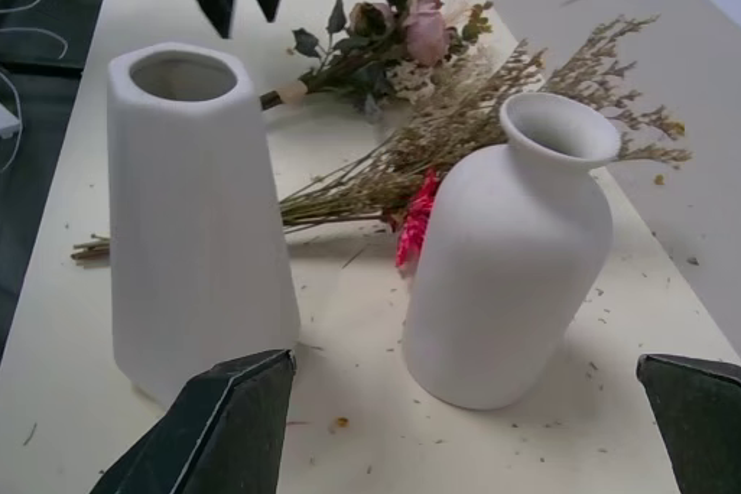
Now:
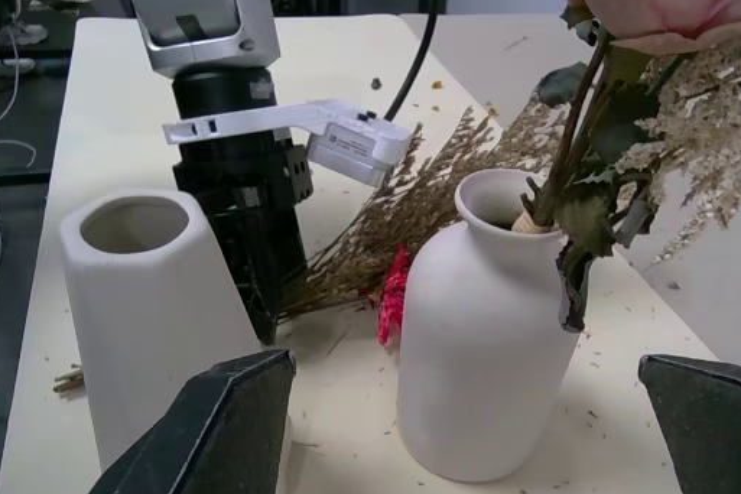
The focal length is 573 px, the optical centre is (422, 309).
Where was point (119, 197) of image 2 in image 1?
[170, 49]
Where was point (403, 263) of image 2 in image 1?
[432, 187]
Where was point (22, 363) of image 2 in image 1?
[42, 226]
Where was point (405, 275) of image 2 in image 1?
[432, 197]
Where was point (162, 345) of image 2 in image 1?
[194, 204]
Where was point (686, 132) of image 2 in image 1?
moved
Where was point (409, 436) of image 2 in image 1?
[413, 355]
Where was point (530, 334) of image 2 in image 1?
[553, 261]
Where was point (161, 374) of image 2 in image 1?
[187, 235]
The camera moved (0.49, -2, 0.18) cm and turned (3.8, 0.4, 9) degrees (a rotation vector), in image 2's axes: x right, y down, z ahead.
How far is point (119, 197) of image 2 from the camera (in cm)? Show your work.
Match in image 1: (170, 49)
Lens distortion: small
With the camera's turn undone = (170, 49) rotated by (-3.8, -0.4, -9) degrees = (138, 134)
Disparity in y = 134 - 197 = -63 px
Pixels from centre = 134 - 309 = -175 px
Depth = (focal length · move down - pixels from centre · move ahead) / disparity = (573 · (-2) - (-175) · 0.18) / (-63) = (-1146 - (-31.5)) / (-63) = -1114.5 / (-63) = 17.7 cm
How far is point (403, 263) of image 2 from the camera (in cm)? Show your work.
Match in image 1: (432, 187)
Lens distortion: small
With the camera's turn undone = (432, 187) rotated by (-3.8, -0.4, -9) degrees = (412, 226)
Disparity in y = 226 - 263 = -37 px
Pixels from centre = 226 - 309 = -83 px
Depth = (focal length · move down - pixels from centre · move ahead) / disparity = (573 · (-2) - (-83) · 0.18) / (-37) = (-1146 - (-14.94)) / (-37) = -1131.06 / (-37) = 30.6 cm
